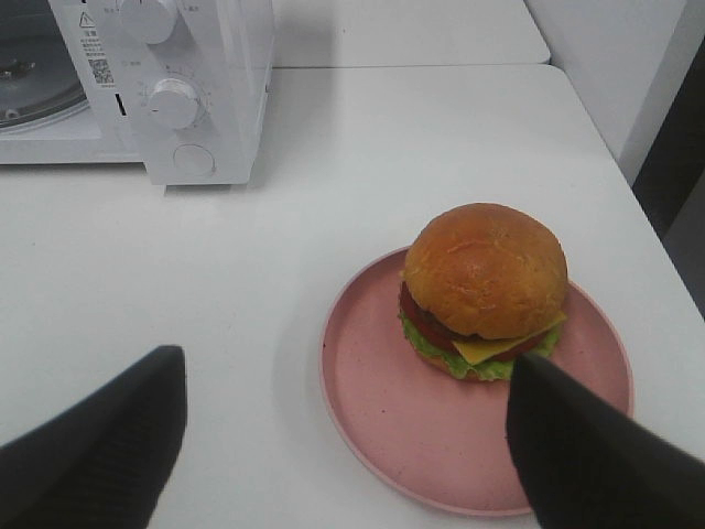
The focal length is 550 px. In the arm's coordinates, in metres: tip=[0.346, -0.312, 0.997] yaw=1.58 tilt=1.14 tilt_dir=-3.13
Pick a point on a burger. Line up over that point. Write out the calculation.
Burger: at (485, 287)
Going straight down, the gripper lands: below the image
Offset right in the image ≈ 0.084 m
Offset up in the image ≈ 0.152 m
Image right, in the arm's axes = (cos(yaw), sin(yaw)) = (cos(1.58), sin(1.58)) = (-0.009, 1.000)
Image up, in the arm's axes = (-sin(yaw), cos(yaw)) = (-1.000, -0.009)
Move = offset right × image right + offset up × image up = 0.084 × (-0.009, 1.000) + 0.152 × (-1.000, -0.009) = (-0.153, 0.083) m
New position = tip + move = (0.346, -0.312) + (-0.153, 0.083) = (0.193, -0.229) m
Distance to move = √((-0.153)² + 0.083²) = 0.174 m
Already lined up (within 0.02 m)? 0.174 ≥ 0.02, so no
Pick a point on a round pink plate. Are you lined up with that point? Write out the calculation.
Round pink plate: at (375, 423)
Going straight down, the gripper lands: below the image
Offset right in the image ≈ 0.019 m
Offset up in the image ≈ 0.106 m
Image right, in the arm's axes = (cos(yaw), sin(yaw)) = (cos(1.58), sin(1.58)) = (-0.009, 1.000)
Image up, in the arm's axes = (-sin(yaw), cos(yaw)) = (-1.000, -0.009)
Move = offset right × image right + offset up × image up = 0.019 × (-0.009, 1.000) + 0.106 × (-1.000, -0.009) = (-0.106, 0.018) m
New position = tip + move = (0.346, -0.312) + (-0.106, 0.018) = (0.240, -0.294) m
Distance to move = √((-0.106)² + 0.018²) = 0.108 m
Lined up (within 0.02 m)? 0.108 ≥ 0.02, so no
